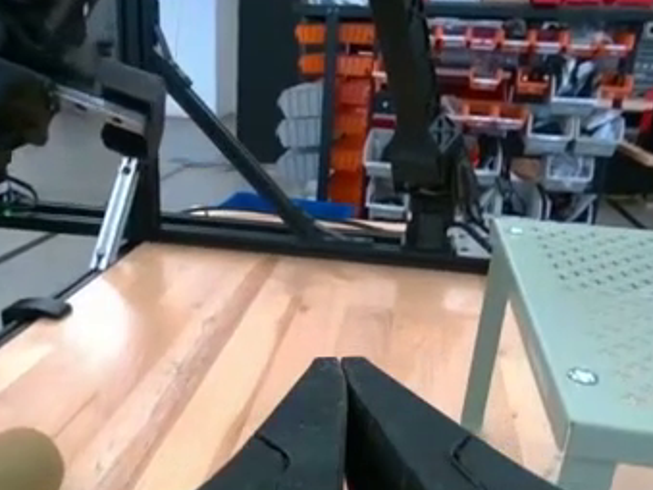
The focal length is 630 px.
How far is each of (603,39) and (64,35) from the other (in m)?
2.25

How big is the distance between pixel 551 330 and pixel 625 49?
226.6 centimetres

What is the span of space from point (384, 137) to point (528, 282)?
2.27 m

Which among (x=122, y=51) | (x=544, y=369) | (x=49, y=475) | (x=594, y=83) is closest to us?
(x=544, y=369)

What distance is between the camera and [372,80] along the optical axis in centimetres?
273.9

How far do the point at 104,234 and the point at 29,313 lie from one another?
0.17 meters

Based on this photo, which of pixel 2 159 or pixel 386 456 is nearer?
pixel 386 456

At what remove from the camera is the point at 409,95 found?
67.1cm

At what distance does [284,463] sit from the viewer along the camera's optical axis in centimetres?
6.6

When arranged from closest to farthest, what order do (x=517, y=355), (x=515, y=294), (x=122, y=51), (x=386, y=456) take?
1. (x=386, y=456)
2. (x=515, y=294)
3. (x=517, y=355)
4. (x=122, y=51)

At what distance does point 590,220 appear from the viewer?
7.751 feet

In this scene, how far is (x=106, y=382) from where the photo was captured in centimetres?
46.5

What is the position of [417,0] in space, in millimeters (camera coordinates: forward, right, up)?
(617, 85, 233)

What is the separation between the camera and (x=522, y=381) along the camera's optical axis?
20.23 inches

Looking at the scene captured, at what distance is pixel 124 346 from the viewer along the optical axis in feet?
1.72

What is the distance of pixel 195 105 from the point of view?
73.3cm

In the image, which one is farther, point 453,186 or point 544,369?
point 453,186

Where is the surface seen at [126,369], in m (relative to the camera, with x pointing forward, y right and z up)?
(0.489, -0.163, -0.101)

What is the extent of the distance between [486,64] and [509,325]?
1.93 metres

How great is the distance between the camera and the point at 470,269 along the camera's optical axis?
29.48 inches

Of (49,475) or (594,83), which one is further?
(594,83)

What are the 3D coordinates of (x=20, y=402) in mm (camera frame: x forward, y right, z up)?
(434, -225, -115)

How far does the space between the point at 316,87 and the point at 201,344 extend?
96.99 inches
